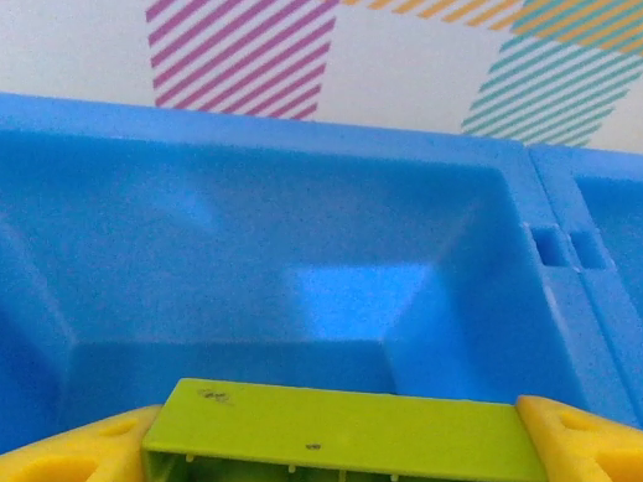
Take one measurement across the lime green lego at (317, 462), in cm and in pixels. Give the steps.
Real size ≈ 6.2 cm
Edge pixels: (145, 462), (539, 462)
Size in pixels = 539 − 145 = 394 px
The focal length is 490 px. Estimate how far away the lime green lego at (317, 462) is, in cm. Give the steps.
Depth = focal length × real size ÷ size in pixels = 490 × 6.2 ÷ 394 = 7.7 cm
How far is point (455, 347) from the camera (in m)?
0.154
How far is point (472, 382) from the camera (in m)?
0.145
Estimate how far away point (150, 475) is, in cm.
7.6
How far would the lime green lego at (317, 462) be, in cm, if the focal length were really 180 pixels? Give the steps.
Depth = focal length × real size ÷ size in pixels = 180 × 6.2 ÷ 394 = 2.8 cm
